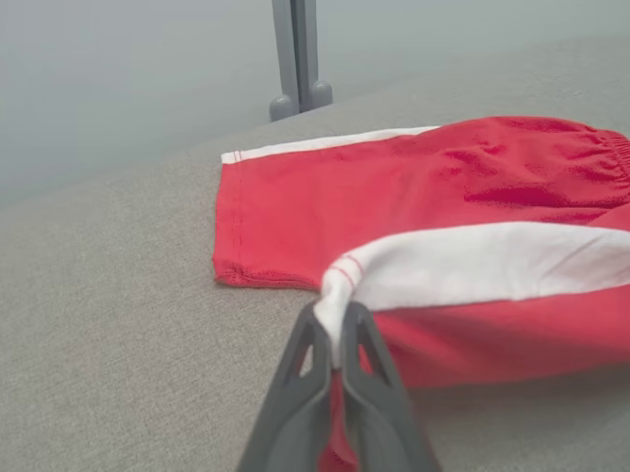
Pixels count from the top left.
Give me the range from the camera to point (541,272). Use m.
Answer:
0.153
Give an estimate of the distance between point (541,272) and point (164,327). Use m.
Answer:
0.213
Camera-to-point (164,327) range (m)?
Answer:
0.278
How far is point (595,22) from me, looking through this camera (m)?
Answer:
1.015
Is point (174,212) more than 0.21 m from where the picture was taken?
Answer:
yes
